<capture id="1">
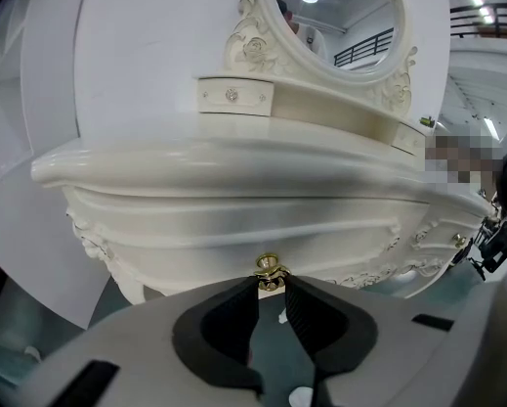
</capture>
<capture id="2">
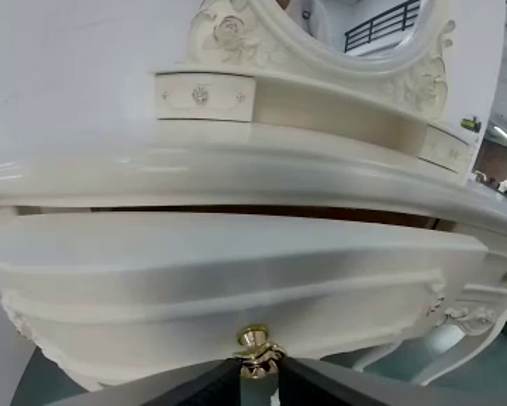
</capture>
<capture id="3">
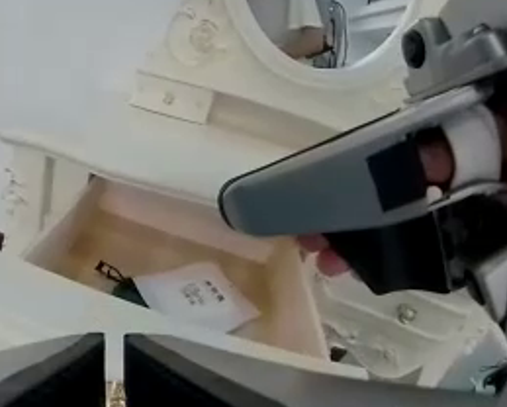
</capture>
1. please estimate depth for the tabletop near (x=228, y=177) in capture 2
Around 10.8 cm.
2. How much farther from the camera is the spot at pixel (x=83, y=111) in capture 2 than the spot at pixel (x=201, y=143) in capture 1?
37.8 cm.
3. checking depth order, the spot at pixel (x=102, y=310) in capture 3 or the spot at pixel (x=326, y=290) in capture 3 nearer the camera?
The spot at pixel (x=102, y=310) in capture 3.
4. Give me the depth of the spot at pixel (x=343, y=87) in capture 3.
Around 72.0 cm.
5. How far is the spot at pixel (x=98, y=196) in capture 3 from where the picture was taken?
Around 40.5 cm.
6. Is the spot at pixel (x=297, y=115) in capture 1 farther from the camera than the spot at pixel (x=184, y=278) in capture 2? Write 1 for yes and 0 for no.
1
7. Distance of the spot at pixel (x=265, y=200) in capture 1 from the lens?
Around 9.7 cm.
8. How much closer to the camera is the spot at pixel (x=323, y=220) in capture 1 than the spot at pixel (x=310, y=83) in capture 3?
59.8 cm.
